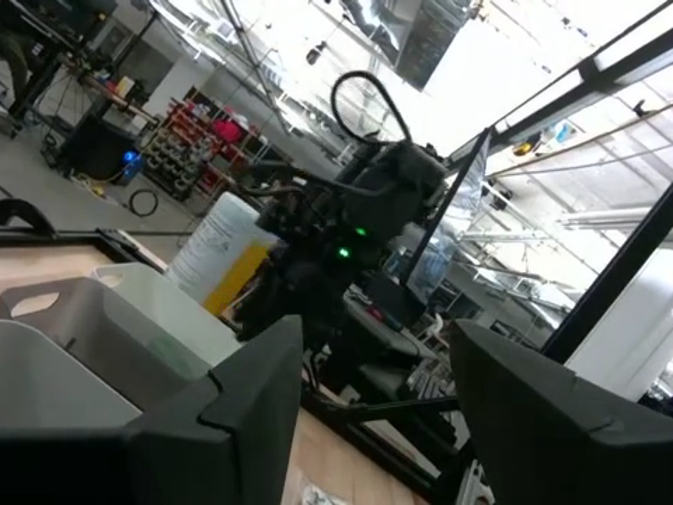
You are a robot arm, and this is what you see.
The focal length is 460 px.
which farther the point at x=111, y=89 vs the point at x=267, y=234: point at x=111, y=89
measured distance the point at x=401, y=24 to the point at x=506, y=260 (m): 2.5
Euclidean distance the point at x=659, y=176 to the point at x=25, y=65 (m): 5.3
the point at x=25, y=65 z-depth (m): 3.8
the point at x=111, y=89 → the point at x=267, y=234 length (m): 4.3
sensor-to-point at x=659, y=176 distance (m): 3.6
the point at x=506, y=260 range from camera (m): 4.8
